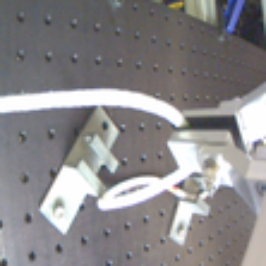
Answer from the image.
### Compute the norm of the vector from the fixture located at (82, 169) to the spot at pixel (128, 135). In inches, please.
2.9 inches

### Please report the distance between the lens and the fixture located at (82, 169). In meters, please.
0.185 meters

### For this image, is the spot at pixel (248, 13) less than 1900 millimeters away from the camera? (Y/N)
Y

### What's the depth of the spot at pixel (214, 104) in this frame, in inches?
13.7 inches

